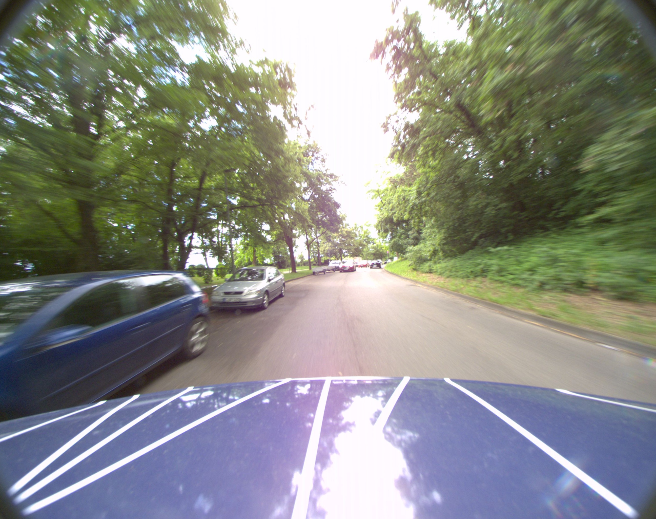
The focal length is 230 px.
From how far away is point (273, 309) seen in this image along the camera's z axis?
8.05m

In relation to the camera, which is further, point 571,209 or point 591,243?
point 571,209

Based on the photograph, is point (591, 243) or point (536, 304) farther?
point (591, 243)

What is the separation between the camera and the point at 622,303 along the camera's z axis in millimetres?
4672

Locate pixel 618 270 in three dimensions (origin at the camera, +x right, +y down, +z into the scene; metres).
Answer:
(6.05, 0.17, 4.81)

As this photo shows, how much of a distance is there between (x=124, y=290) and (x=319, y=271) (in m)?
23.6

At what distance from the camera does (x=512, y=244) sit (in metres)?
10.7

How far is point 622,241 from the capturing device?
6.59 metres

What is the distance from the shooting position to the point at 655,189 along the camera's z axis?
5.01 m

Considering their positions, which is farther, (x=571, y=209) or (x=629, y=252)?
(x=571, y=209)

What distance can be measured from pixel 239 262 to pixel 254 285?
5092 centimetres

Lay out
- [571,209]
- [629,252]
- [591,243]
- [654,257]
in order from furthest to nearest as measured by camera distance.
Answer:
[571,209] > [591,243] > [629,252] > [654,257]

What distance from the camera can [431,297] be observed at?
30.1 feet

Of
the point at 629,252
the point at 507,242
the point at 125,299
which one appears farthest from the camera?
the point at 507,242

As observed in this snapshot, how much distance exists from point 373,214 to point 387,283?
27478 millimetres

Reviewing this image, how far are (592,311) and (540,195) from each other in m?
7.14

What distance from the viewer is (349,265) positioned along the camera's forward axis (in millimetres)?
30321

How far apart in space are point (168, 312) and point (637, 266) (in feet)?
28.7

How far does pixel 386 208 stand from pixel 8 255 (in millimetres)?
34268

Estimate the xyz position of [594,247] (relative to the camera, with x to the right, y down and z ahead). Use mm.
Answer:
(7893, -442, 6847)

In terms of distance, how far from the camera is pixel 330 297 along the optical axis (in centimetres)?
1049

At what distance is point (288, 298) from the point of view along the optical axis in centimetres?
1058

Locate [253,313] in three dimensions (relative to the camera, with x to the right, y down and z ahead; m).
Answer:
(-2.54, 1.72, 7.68)
